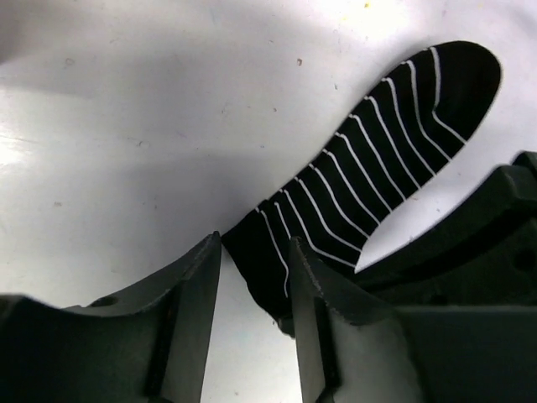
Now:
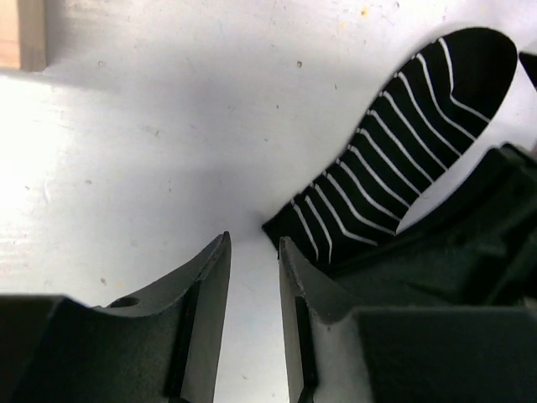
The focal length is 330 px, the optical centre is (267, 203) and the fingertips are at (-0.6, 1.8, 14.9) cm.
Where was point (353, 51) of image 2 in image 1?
[354, 48]
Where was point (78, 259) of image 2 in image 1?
[48, 291]
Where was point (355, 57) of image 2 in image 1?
[356, 54]
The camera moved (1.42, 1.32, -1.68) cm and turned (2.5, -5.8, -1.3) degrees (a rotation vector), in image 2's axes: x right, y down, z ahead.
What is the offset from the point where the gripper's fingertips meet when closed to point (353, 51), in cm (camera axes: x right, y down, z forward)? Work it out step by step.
Match in image 1: (354, 48)
Lens distortion: small
With the camera's turn undone = (354, 48) rotated by (-2.5, 5.8, 1.3) degrees = (392, 63)
Parallax in x = 392 - 353 = 39 px
Pixels from centre = 392 - 267 = 125 px
Depth = (focal length · move right - pixels from centre · move ahead) / parallax = (330 · 1.42 - 125 · (-1.68)) / 39 = (468.6 - (-210)) / 39 = 678.6 / 39 = 17.4 cm
Right of the camera = (x - centre x) · depth / focal length = (353 - 267) · 17.4 / 330 = 4.5 cm
Down from the camera = (y - centre y) · depth / focal length = (51 - 203) · 17.4 / 330 = -8.0 cm
Offset = (right, down, depth) - fingertips = (4.5, -8.0, 17.4) - (-0.6, 1.8, 14.9) = (5.1, -9.8, 2.5) cm
If I closed now, would that point be between the fingertips? no
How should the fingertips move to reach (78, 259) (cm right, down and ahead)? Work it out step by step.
Match in image 1: (48, 291)
Lens distortion: small
With the camera's turn undone = (48, 291) rotated by (-2.5, 5.8, 1.3) degrees = (89, 296)
Parallax in y = 296 - 259 = 37 px
Pixels from centre = 296 - 203 = 93 px
Depth = (focal length · move down - pixels from centre · move ahead) / parallax = (330 · 1.32 - 93 · (-1.68)) / 37 = (435.6 - (-156.24)) / 37 = 591.84 / 37 = 16.0 cm
Right of the camera = (x - centre x) · depth / focal length = (78 - 267) · 16.0 / 330 = -9.2 cm
Down from the camera = (y - centre y) · depth / focal length = (259 - 203) · 16.0 / 330 = 2.7 cm
Offset = (right, down, depth) - fingertips = (-9.2, 2.7, 16.0) - (-0.6, 1.8, 14.9) = (-8.6, 0.9, 1.1) cm
If I closed now, would that point be between the fingertips? no
